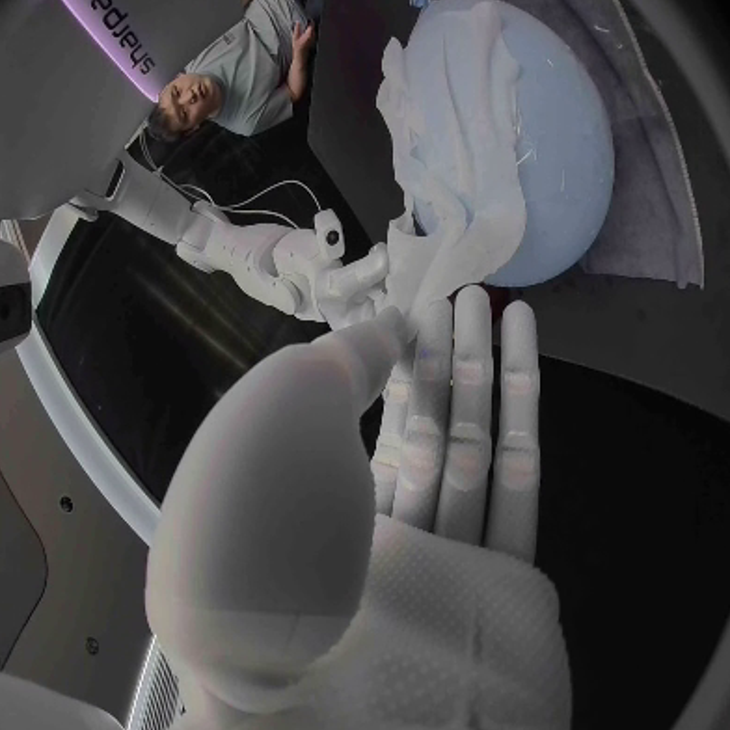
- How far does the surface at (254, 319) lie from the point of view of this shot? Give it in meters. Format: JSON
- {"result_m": 1.103}
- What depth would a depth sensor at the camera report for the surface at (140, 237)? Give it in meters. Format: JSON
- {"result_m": 0.898}
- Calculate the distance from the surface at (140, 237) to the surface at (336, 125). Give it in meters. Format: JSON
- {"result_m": 1.110}
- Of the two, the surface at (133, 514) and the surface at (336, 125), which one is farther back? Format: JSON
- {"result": "surface at (133, 514)"}
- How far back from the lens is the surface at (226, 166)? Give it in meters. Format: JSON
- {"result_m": 1.004}
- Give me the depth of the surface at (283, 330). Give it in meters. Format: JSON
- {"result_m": 1.147}
